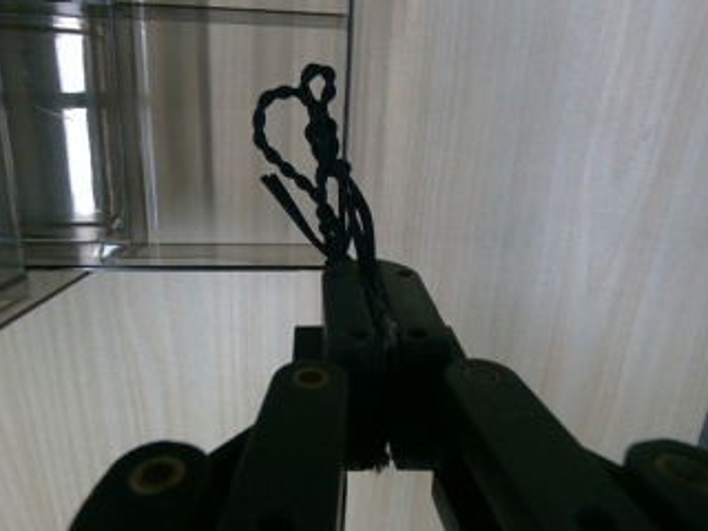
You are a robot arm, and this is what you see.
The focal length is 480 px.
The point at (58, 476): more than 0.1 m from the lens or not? Yes
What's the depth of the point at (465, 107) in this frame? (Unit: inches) 7 in
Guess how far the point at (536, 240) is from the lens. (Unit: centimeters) 21 cm
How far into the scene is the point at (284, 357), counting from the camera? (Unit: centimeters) 22 cm
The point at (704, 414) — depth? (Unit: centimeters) 23 cm
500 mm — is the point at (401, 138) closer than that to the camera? Yes
